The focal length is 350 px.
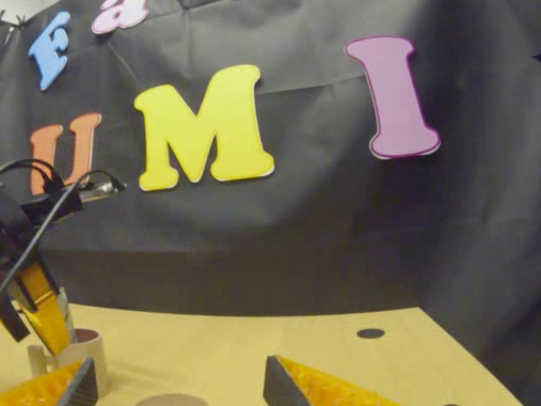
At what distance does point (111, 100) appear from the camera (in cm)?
89.6

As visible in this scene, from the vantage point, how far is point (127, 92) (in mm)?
884

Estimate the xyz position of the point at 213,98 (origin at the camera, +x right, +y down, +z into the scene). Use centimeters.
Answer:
(-12.9, -29.3, 80.4)

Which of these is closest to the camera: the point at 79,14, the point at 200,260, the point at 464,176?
the point at 464,176

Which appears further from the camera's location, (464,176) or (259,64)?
(259,64)

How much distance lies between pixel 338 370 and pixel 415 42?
0.747 m

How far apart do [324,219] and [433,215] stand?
233 mm

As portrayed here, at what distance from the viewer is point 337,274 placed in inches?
27.50

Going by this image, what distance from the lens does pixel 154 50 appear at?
88.2 centimetres

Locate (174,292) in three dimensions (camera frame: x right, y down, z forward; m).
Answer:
(-0.224, 0.246, 0.775)

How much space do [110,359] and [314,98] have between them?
71.4 centimetres

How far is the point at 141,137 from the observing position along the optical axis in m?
0.843

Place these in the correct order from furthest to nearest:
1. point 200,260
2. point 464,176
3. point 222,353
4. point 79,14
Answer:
1. point 79,14
2. point 200,260
3. point 464,176
4. point 222,353

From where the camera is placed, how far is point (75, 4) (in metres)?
1.019

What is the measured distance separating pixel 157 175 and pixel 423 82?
0.676 m

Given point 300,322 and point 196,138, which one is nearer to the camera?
point 300,322

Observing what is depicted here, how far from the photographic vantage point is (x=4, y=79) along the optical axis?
110.4 centimetres

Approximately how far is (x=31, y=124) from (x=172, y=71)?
64.9 cm

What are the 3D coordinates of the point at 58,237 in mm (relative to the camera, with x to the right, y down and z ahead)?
(-568, 108, 790)

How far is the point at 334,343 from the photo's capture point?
552 millimetres

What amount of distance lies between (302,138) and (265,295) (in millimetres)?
393

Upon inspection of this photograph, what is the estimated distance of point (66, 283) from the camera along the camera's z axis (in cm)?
78.1
